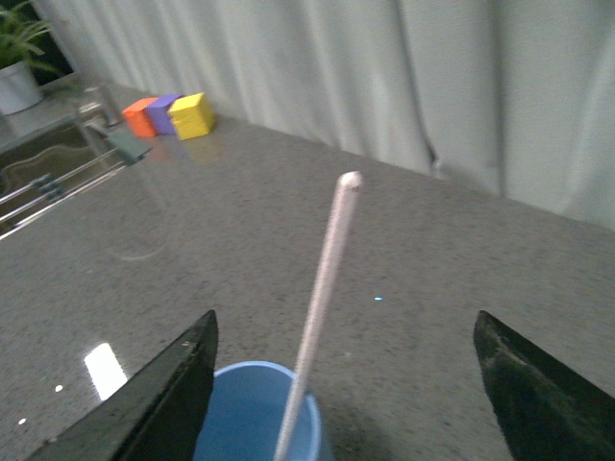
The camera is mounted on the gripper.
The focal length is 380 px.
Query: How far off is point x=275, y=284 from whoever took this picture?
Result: Somewhere near 15.2 inches.
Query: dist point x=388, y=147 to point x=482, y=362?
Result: approx 16.7 inches
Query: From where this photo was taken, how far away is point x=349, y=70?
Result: The depth is 18.2 inches.
